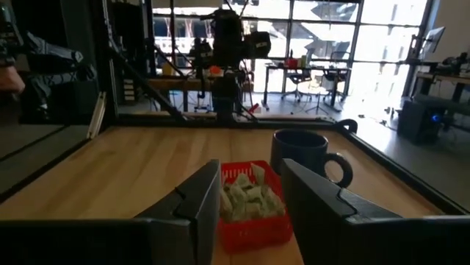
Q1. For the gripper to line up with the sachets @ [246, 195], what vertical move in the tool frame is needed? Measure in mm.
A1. down 149

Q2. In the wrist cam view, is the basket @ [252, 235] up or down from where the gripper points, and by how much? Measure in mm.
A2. down 165

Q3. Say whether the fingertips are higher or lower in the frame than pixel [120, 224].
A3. higher

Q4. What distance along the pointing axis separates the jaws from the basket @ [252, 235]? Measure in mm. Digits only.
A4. 133

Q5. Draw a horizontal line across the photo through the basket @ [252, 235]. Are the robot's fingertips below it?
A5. no

